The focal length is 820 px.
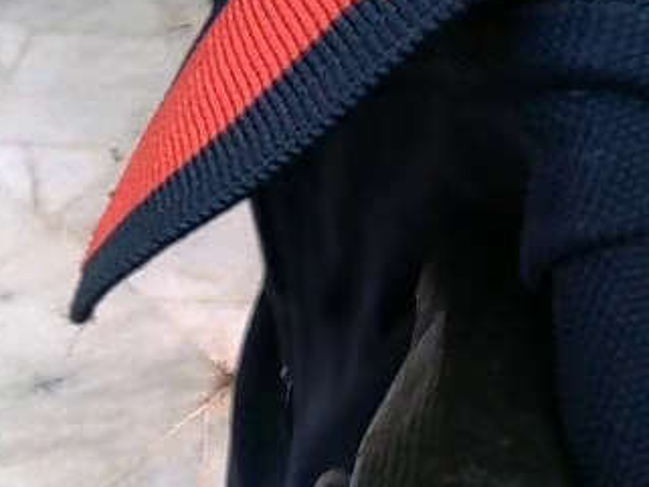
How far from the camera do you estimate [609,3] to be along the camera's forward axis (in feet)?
0.194

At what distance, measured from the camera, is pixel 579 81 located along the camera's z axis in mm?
60

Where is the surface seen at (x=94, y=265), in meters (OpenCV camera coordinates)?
(-0.026, 0.003, 0.098)

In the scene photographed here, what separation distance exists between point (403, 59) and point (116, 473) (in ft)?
3.010

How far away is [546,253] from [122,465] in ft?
3.028

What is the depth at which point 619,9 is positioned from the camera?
59 millimetres

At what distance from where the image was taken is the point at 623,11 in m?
0.059

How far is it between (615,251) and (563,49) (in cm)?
1.6

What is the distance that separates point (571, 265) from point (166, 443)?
3.032 ft

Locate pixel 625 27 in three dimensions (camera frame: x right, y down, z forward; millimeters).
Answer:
(22, -16, 58)

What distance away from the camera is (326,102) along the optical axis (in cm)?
6.9

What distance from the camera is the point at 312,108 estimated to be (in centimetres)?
7.0

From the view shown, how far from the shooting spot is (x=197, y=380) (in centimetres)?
98.9

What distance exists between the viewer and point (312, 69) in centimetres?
7.0

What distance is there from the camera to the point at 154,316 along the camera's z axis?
105.3cm

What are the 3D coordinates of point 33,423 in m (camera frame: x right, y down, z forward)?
(-0.322, 0.202, 0.954)
